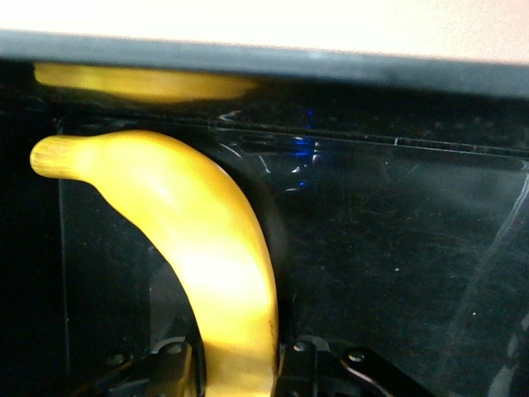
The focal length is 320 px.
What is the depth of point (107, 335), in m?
0.168
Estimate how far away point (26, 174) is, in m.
0.127
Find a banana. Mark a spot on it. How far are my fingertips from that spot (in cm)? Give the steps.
Where the fingertips would meet: pixel (246, 323), depth ≈ 16.4 cm
Banana: pixel (150, 86), depth ≈ 9.6 cm
Ahead = object depth - fingertip depth = 9.6 - 16.4 = -6.8 cm
Right of the fingertips ≈ -2.5 cm
Down from the fingertips ≈ -9.7 cm
Distance = √(ahead² + right² + down²) = √((-6.8)² + (-2.5)² + (-9.7)²) = 12.1 cm
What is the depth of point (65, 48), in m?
0.085
